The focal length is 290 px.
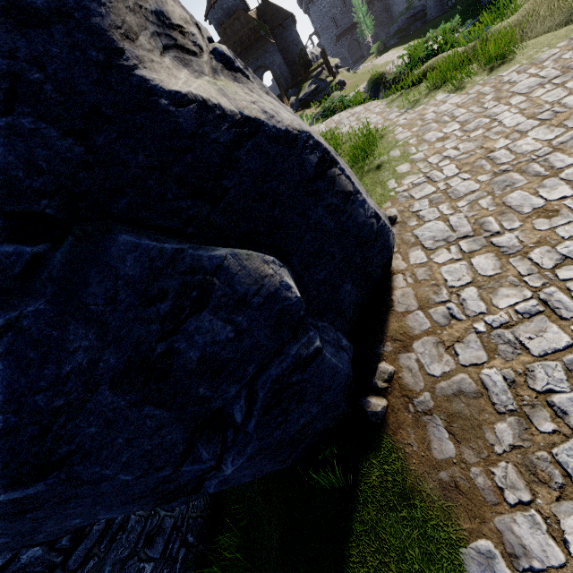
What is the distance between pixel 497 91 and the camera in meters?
5.61

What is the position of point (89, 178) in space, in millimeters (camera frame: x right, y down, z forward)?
(-1024, -562, 1493)

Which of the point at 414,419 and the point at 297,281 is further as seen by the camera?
the point at 414,419

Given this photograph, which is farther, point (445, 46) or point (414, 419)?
point (445, 46)

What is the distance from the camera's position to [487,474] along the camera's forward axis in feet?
8.02

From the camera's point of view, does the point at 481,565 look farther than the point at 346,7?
No

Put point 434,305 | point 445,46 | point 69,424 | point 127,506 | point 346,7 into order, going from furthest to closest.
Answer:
point 346,7
point 445,46
point 434,305
point 127,506
point 69,424

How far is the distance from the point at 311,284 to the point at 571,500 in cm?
254

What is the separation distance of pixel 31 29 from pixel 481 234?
4386 millimetres

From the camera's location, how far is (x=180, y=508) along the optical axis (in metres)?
4.97

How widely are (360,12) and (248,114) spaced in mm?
71524

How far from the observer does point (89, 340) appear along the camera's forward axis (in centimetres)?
152

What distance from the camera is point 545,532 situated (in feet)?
6.98

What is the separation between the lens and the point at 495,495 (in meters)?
2.36

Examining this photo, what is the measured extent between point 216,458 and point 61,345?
1.28 meters

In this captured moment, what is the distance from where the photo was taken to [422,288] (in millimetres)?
3582

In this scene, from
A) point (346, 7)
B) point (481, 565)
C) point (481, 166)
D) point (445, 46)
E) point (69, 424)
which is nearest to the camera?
point (69, 424)

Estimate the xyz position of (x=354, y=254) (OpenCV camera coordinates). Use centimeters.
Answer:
(68, -32, 285)

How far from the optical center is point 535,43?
19.7ft

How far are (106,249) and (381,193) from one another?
4.69 meters

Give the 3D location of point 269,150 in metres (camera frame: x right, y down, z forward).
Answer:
(-0.13, -0.97, 2.05)

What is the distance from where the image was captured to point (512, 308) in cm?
300

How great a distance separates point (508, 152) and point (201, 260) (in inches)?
199
